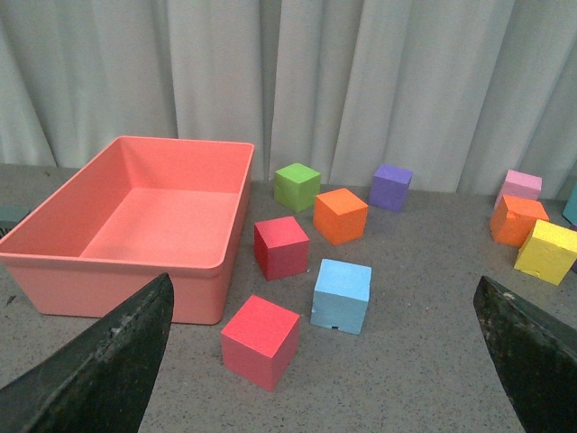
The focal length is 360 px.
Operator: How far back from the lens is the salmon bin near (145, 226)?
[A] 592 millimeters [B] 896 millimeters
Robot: A
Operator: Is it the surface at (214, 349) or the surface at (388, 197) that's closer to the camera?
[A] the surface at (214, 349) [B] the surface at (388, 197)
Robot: A
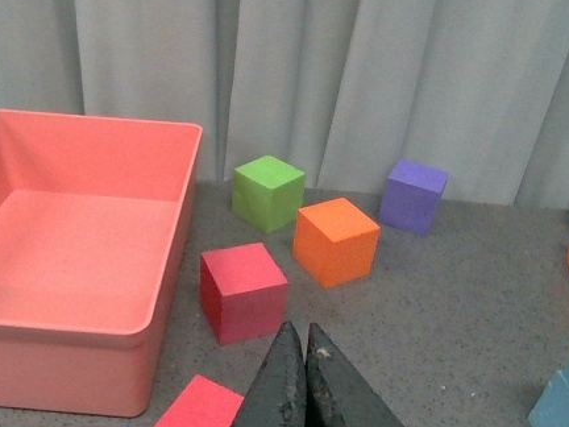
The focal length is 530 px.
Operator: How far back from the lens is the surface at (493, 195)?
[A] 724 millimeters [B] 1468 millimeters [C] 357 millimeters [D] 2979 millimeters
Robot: A
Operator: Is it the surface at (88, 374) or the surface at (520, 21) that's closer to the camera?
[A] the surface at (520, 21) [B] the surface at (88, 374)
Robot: B
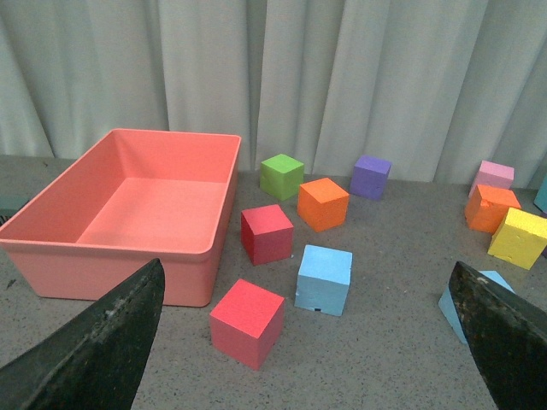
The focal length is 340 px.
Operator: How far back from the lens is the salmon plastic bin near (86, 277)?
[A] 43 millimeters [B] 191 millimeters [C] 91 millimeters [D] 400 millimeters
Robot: D
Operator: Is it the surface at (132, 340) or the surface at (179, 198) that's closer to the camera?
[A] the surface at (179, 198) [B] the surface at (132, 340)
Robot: B
